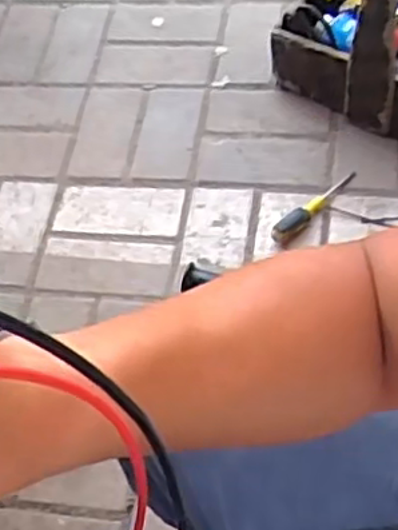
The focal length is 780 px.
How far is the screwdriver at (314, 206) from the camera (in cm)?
108.5
